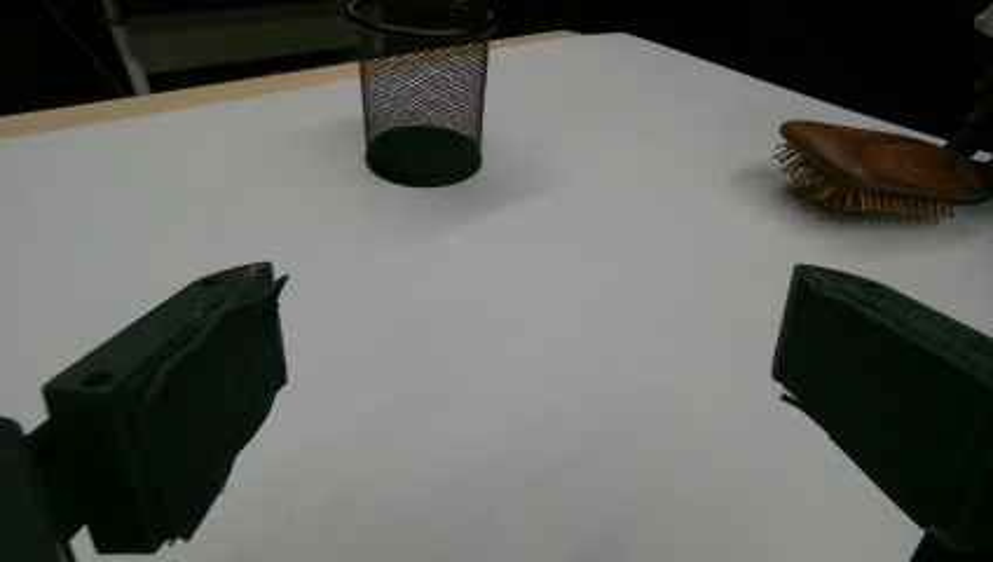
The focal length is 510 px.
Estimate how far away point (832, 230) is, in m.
0.343
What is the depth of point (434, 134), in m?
0.318
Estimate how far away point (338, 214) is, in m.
0.308
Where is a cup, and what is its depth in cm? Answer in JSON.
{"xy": [422, 36], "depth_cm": 27.3}
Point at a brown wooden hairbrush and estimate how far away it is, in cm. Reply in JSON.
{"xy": [870, 172], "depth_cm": 32.1}
